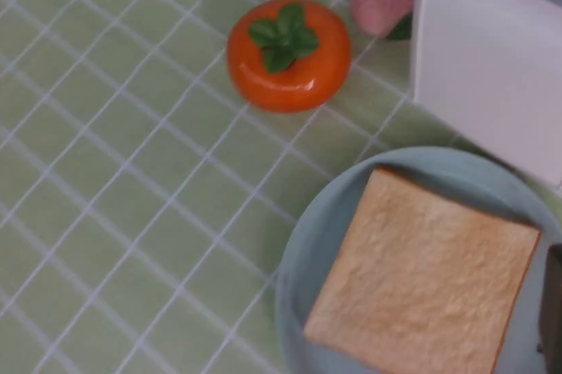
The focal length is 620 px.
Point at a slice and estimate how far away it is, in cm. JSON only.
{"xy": [410, 311], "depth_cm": 37.6}
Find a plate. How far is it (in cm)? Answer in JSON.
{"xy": [459, 175], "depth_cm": 42.9}
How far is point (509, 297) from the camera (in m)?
0.369
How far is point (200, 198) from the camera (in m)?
0.468
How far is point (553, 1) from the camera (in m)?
0.299
